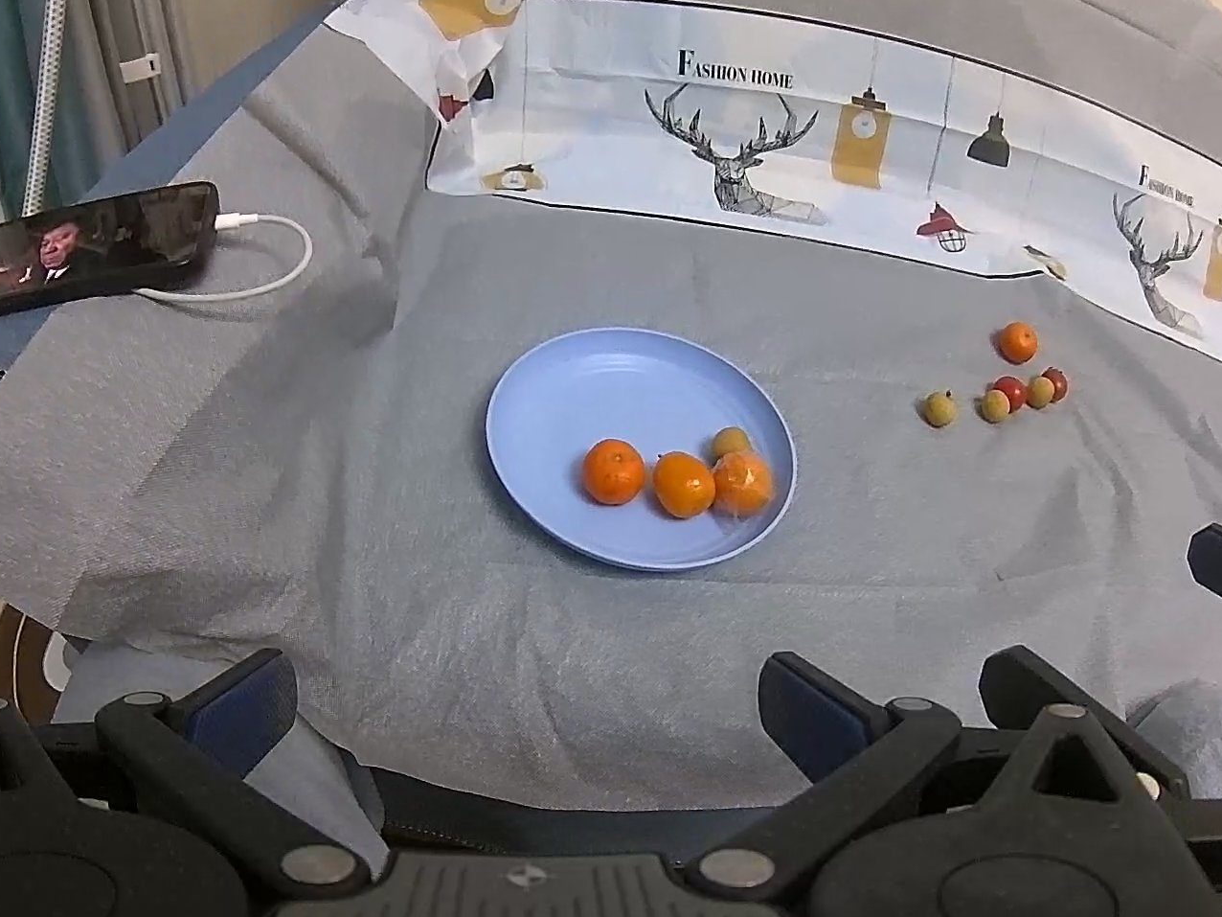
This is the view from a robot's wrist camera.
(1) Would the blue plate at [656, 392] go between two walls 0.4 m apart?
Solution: Yes.
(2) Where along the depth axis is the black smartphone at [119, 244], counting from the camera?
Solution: Roughly 0.298 m from the viewpoint.
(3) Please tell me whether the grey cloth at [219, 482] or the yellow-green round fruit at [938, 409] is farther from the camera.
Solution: The yellow-green round fruit.
